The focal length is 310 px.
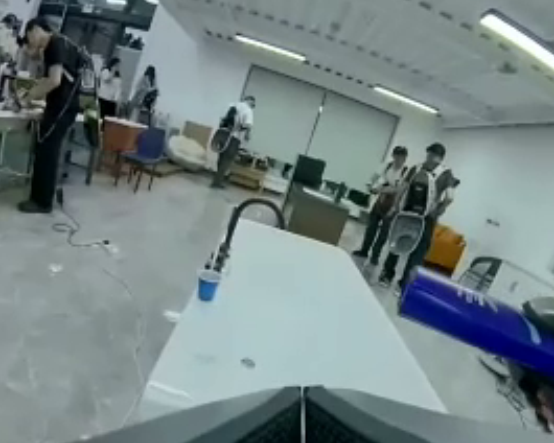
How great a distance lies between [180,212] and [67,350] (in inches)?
97.46

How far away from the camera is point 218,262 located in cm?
103.0

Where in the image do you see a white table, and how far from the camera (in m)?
(281,320), 0.946 m

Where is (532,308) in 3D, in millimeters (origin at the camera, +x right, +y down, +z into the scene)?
(191, 65, 191)

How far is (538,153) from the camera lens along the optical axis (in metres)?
3.538

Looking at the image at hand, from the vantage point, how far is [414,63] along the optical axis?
13.344 feet

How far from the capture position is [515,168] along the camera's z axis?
3.907 meters

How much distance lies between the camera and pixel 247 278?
3.798 ft

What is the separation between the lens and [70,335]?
127.0 cm

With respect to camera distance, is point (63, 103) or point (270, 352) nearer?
point (270, 352)

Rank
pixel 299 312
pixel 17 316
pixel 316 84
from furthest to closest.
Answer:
pixel 316 84 > pixel 17 316 > pixel 299 312

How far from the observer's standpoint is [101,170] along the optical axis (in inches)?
162.16

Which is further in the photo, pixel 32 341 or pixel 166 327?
pixel 166 327

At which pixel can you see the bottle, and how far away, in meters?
(498, 324), 0.187 meters

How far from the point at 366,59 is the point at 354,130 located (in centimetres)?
108.9

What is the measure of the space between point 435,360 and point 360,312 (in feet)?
4.468

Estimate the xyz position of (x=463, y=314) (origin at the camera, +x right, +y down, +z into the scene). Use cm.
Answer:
(13.0, 6.5, 19.5)

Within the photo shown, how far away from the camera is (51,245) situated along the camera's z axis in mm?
1934

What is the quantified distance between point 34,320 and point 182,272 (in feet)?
3.523
